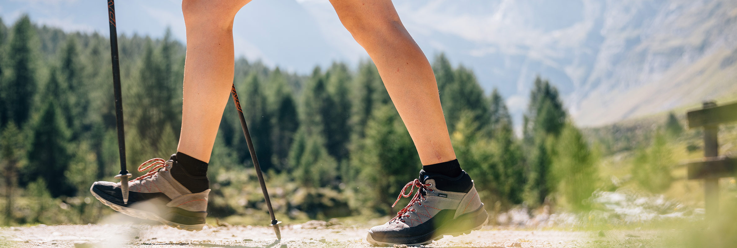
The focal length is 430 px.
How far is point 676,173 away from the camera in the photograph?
28.2 meters

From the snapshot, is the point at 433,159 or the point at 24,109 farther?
the point at 24,109

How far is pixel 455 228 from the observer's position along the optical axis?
1.40 meters

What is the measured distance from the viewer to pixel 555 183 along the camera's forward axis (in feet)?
102

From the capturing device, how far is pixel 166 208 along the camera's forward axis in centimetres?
144

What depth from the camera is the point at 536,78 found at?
157 ft

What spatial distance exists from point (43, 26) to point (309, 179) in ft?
180

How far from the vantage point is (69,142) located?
33844 millimetres

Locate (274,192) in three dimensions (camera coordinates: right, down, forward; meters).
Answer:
(-7.91, 5.77, 35.81)

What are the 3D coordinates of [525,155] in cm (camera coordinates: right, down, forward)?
(1559, 316, 4238)

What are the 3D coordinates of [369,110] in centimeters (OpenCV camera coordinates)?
(8, -132, 4184)

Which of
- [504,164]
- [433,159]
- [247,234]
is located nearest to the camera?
[433,159]

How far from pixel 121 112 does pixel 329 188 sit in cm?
3669

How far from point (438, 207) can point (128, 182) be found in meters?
1.04

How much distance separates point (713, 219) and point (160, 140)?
1335 inches

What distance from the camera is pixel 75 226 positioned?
9.02 ft

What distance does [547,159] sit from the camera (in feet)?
112

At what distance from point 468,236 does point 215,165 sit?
2980 centimetres

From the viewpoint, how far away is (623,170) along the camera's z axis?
50.5 m

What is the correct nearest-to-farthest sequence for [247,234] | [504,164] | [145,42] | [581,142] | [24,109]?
[247,234]
[581,142]
[504,164]
[24,109]
[145,42]

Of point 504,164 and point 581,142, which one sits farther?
point 504,164

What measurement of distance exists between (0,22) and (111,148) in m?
23.1

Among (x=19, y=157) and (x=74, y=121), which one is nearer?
(x=19, y=157)
